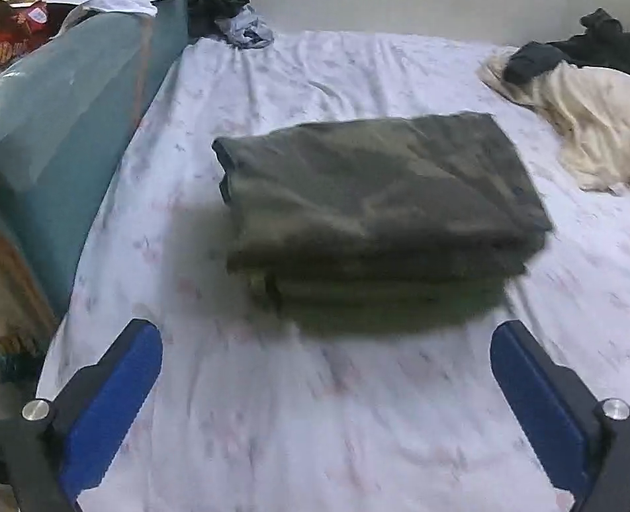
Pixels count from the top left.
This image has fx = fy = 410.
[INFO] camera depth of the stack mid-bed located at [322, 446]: 31 cm.
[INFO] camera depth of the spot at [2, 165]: 23 cm.
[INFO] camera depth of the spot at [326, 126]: 42 cm.
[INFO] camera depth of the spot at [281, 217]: 31 cm.
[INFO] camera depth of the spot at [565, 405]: 7 cm.
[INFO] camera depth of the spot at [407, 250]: 32 cm.
